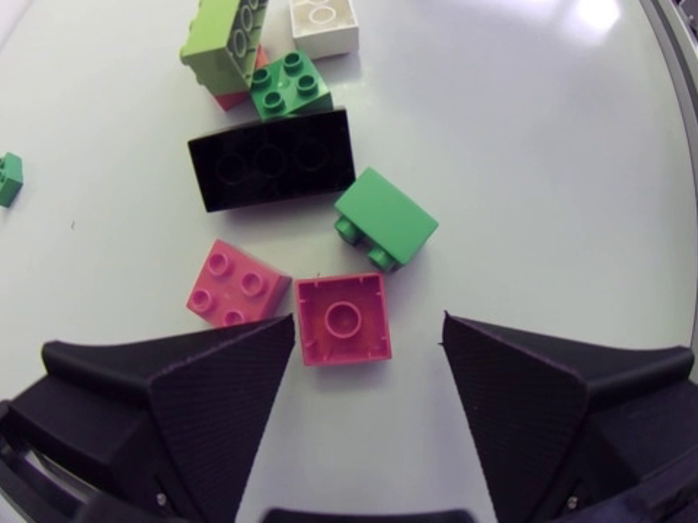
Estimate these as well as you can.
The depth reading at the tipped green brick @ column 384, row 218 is 10.8 cm.
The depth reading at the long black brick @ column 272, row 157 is 11.9 cm.
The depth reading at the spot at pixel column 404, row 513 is 12.6 cm.
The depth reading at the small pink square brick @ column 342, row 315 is 11.8 cm.
